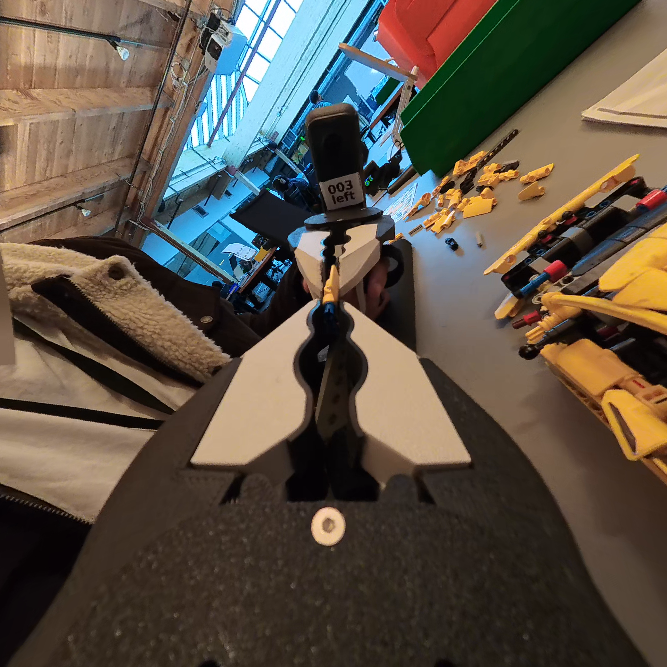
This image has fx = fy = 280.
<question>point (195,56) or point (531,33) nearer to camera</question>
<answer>point (531,33)</answer>
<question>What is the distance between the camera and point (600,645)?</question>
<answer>40 mm</answer>
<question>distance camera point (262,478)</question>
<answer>60 mm</answer>
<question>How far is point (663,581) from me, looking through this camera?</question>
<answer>94 mm</answer>
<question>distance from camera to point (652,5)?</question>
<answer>298 mm</answer>
